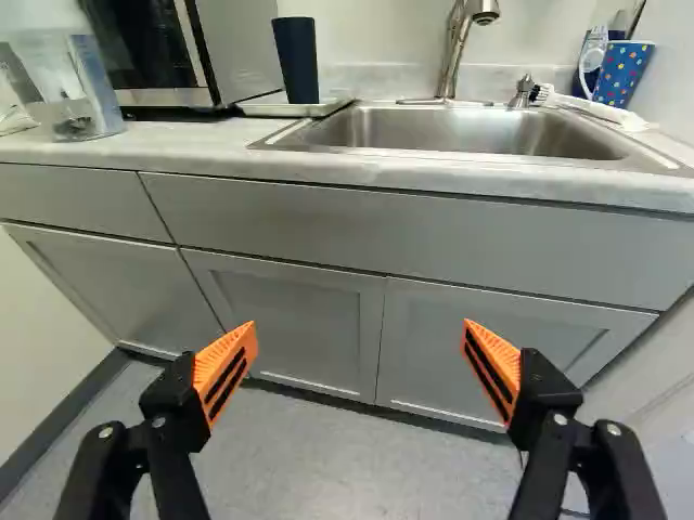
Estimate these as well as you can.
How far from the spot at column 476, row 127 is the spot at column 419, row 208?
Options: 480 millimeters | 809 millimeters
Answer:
480 millimeters
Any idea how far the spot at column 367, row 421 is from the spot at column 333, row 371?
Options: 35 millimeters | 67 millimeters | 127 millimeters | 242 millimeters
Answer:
242 millimeters
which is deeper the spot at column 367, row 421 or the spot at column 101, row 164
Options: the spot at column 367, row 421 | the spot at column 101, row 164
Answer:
the spot at column 367, row 421
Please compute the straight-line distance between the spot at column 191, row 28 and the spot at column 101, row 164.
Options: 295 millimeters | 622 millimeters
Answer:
295 millimeters
